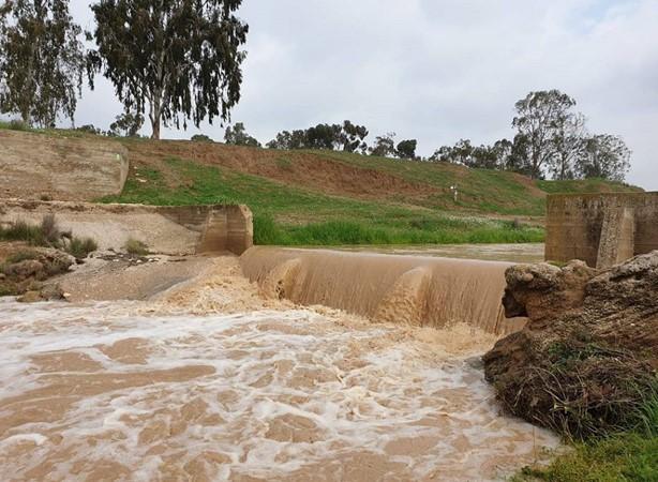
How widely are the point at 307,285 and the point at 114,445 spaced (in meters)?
5.93

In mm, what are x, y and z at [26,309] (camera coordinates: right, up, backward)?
(-4962, -1115, -9031)

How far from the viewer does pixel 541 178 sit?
5947cm

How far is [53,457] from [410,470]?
2374 millimetres

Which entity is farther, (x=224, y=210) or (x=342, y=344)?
(x=224, y=210)

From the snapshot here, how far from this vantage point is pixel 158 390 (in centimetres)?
508

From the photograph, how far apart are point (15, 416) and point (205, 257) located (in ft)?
25.7

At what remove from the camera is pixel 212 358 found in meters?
6.16

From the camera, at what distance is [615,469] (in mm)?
3131

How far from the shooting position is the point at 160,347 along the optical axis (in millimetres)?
6637

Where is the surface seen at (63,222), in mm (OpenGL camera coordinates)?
(-5877, 416, -12211)

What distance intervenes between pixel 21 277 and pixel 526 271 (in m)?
9.45

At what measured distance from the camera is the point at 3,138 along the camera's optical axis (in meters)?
17.3

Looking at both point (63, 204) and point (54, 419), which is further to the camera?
point (63, 204)

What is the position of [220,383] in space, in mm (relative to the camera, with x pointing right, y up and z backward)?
(-1039, -1367, -5266)

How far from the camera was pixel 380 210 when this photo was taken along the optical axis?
23.9m

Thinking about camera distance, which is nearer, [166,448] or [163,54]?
[166,448]

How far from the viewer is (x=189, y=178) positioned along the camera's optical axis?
78.4 ft

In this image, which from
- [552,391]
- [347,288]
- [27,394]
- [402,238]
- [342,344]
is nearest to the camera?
[552,391]

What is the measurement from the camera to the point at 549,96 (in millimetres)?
55812

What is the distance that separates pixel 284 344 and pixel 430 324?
2167 mm

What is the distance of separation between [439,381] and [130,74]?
31.0 m

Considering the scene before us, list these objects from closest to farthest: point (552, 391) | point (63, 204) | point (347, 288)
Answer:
point (552, 391)
point (347, 288)
point (63, 204)
